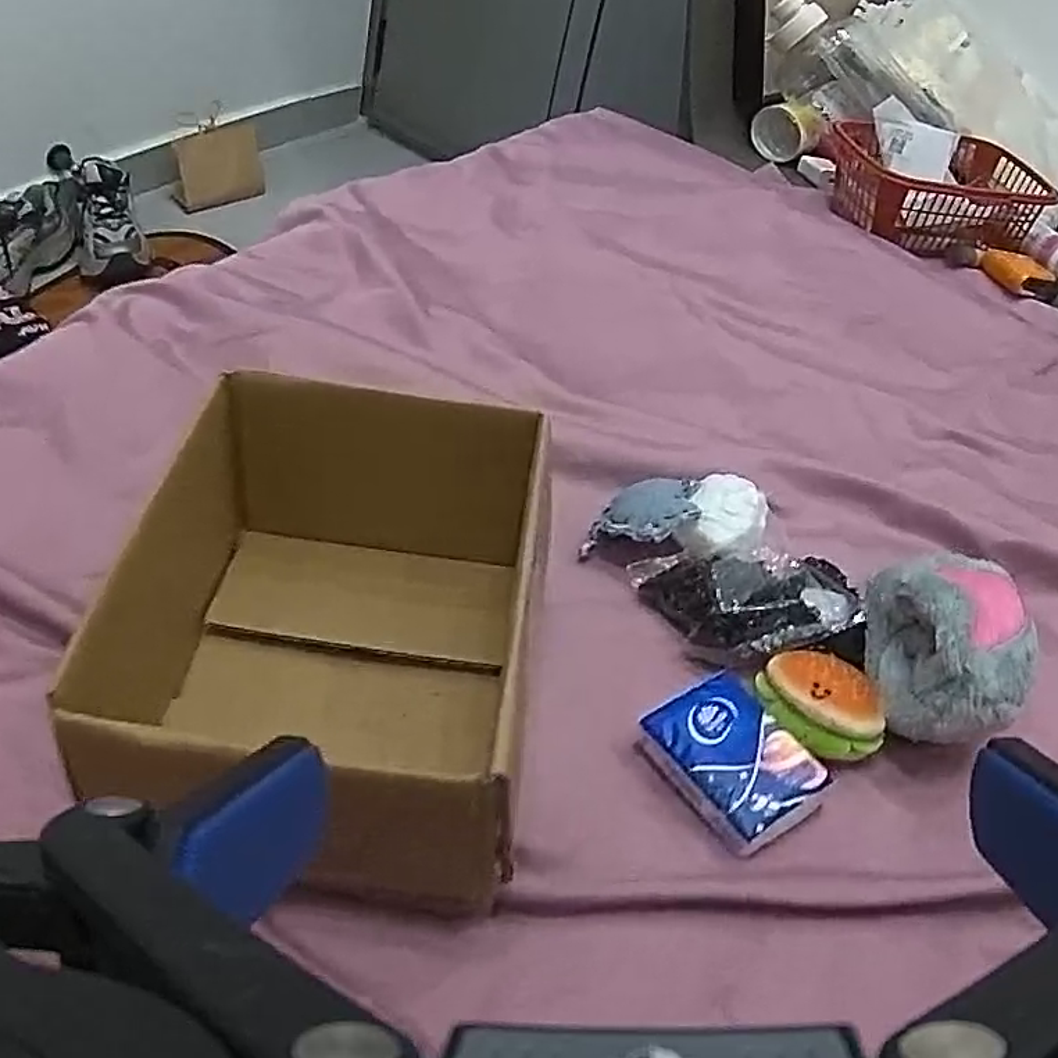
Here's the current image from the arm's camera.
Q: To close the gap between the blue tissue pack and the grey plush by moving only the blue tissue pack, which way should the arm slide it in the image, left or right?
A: right
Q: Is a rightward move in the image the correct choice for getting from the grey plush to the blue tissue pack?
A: no
